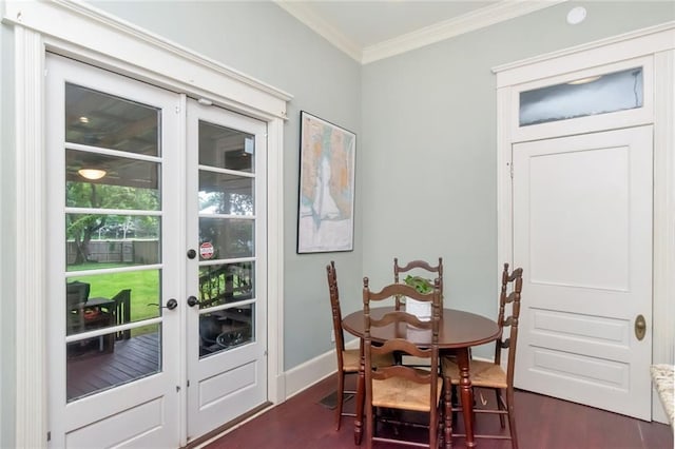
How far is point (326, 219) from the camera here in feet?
10.7

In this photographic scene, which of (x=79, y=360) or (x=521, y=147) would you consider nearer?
(x=79, y=360)

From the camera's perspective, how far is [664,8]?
7.95 feet

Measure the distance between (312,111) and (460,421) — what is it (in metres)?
2.70

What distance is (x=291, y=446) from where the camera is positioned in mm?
2211

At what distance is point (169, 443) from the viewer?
7.04 ft

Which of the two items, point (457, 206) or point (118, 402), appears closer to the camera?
point (118, 402)

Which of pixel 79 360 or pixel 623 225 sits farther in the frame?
pixel 623 225

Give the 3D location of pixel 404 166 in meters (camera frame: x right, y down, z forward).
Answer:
(0.67, -0.59, 3.53)

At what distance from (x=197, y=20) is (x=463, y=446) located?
10.4 feet

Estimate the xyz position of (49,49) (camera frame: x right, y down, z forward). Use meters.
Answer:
(-1.35, -0.82, 1.65)

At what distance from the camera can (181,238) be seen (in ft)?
7.21

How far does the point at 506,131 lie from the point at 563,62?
2.06 feet

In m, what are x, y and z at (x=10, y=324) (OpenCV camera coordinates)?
(-1.42, 0.43, 1.53)

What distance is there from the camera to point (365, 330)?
1.96m

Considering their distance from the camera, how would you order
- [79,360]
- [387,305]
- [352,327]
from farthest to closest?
[387,305] > [352,327] > [79,360]

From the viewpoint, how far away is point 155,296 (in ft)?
6.93

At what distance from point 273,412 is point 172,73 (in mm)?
2412

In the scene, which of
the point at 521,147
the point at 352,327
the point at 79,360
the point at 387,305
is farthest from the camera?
the point at 387,305

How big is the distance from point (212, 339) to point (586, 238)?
287cm

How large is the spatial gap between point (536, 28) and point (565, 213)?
5.00 feet

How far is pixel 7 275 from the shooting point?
152cm

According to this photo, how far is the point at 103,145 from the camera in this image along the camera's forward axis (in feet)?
6.21
